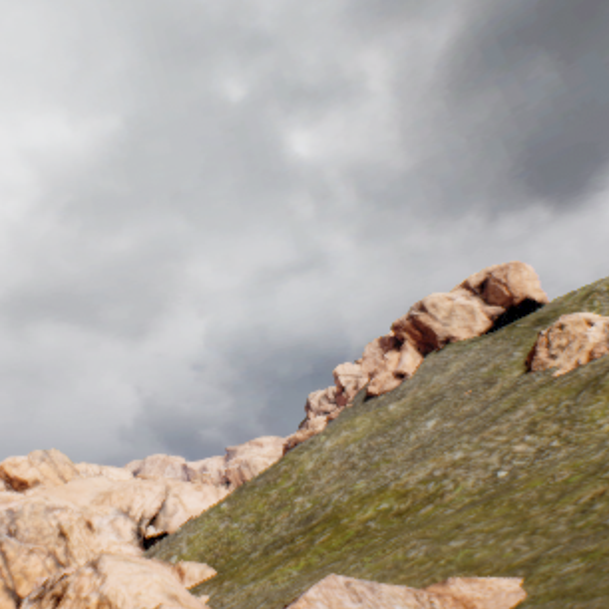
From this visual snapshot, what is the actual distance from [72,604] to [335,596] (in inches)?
902

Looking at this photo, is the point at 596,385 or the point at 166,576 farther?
the point at 596,385

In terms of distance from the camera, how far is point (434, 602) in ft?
64.9

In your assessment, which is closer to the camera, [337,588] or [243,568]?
[337,588]

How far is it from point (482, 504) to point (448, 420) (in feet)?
140

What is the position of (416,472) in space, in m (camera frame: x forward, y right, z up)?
(58.60, 9.23, -14.93)

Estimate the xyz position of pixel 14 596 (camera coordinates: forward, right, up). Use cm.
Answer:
(6698, -3264, -3287)

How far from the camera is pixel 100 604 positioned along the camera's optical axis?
3333cm

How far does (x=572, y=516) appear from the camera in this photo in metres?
28.6

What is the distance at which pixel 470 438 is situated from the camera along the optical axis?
6373cm

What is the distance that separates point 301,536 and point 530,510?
28.3 metres

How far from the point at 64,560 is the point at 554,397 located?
56.2m

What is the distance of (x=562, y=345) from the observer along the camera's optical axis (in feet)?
270

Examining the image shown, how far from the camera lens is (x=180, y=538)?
77309mm

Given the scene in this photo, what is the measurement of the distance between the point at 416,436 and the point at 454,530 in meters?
47.2

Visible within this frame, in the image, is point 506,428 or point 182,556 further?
point 182,556

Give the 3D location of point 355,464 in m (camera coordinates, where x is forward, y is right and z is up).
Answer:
(81.23, 5.47, -20.05)

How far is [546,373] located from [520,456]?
29008mm

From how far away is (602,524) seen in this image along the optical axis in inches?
984

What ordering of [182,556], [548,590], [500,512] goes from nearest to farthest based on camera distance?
[548,590]
[500,512]
[182,556]

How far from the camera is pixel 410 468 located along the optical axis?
2580 inches

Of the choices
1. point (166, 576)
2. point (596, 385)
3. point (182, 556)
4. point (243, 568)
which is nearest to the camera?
point (166, 576)

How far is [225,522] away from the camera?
78.0 meters
